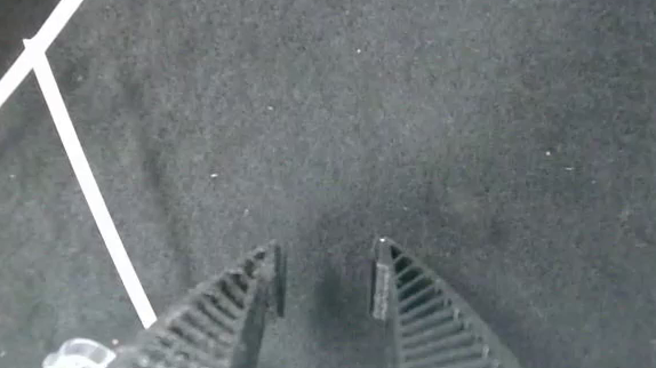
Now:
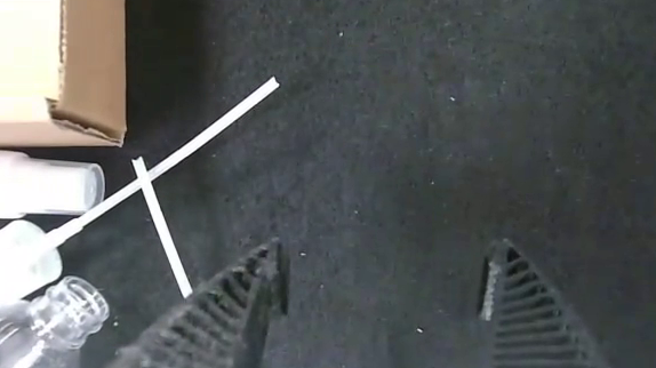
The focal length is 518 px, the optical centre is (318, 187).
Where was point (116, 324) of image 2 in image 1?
[5, 323]
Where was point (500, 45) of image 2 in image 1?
out of view
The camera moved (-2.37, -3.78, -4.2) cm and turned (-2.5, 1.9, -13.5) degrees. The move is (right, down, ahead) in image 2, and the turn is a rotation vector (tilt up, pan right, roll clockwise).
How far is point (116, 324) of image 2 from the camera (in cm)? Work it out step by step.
Match in image 1: (5, 323)
Lens distortion: small
Corrected for the turn = (5, 323) rotated by (2.5, -1.9, 13.5) degrees = (-37, 222)
Shift in x = -37 − 116 = -153 px
Pixels from centre = -37 − 318 = -355 px
Depth = (focal length × move right − pixels from centre × move ahead) ÷ shift = (518 × (-2.37) − (-355) × (-4.2)) ÷ (-153) = (-1227.66 − 1491) ÷ (-153) = -2718.66 ÷ (-153) = 17.8 cm
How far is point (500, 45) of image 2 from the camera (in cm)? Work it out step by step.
Match in image 1: out of view, so can't triangulate
Depth ≈ 18.0 cm
